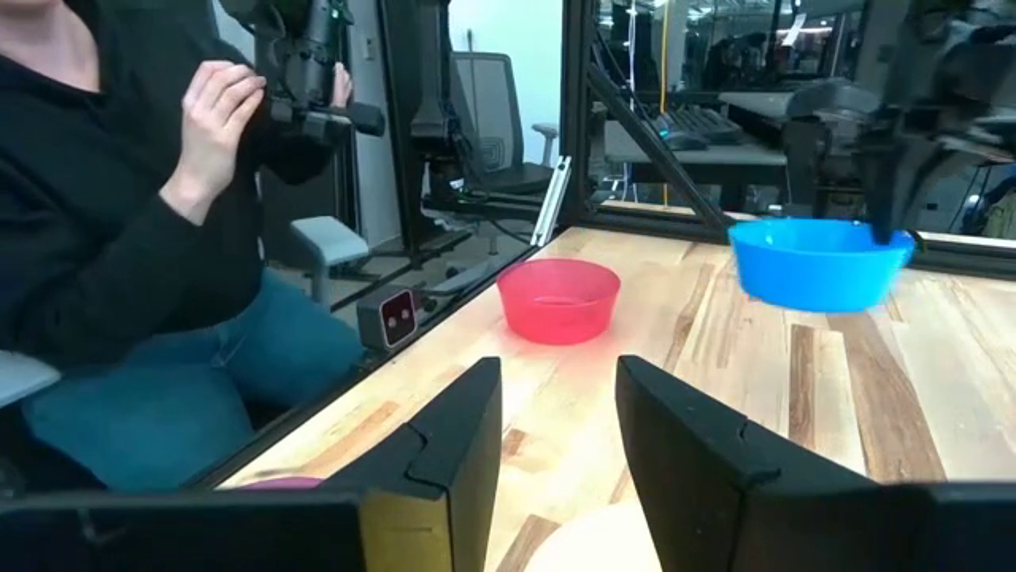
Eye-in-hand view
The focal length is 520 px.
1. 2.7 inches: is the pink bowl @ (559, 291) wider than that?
yes
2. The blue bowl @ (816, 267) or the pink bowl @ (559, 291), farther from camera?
the pink bowl
